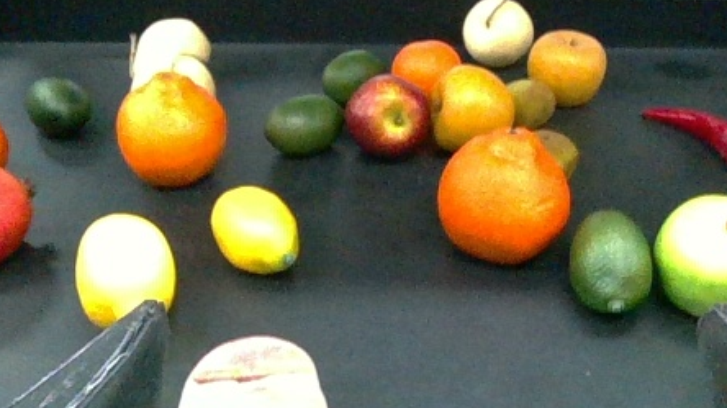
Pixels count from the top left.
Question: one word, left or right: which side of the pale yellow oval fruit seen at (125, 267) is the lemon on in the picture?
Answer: Right.

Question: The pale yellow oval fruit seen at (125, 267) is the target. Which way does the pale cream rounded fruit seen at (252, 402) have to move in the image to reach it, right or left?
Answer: Left.

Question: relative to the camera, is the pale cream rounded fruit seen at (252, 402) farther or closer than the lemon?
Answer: Closer.

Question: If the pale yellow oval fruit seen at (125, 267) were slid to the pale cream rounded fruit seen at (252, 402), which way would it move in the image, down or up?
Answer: Down.

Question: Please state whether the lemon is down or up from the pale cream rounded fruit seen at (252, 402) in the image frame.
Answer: Up.

